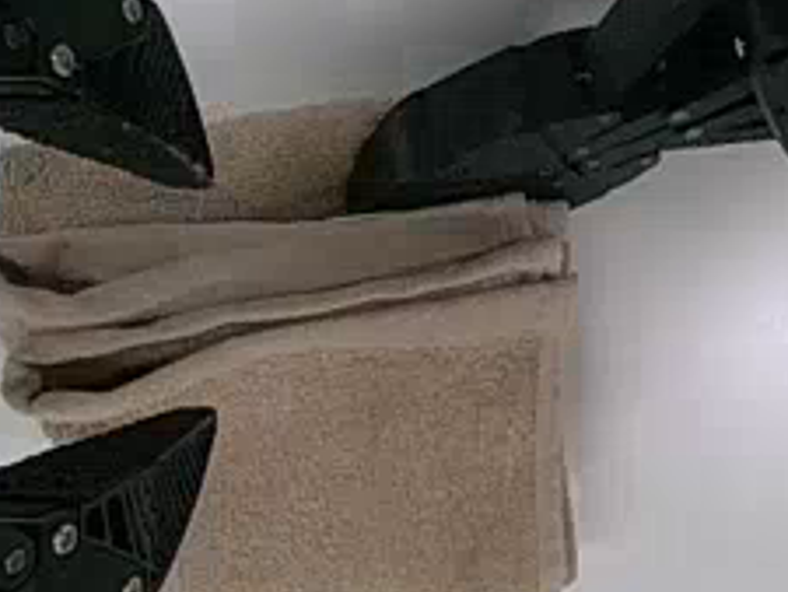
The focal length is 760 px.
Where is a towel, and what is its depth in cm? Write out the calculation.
Pixel: (365, 331)
Edge pixels: (6, 395), (564, 344)
Size in pixels = √((564 - 6)² + (395 - 344)²) = 560 px
Physical size ≈ 17.4 cm
Distance from the camera = focal length · physical size / size in pixels = 760 · 17.4 / 560 = 23.6 cm
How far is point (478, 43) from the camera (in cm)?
23.9
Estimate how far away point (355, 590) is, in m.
0.286
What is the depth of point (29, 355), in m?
0.222
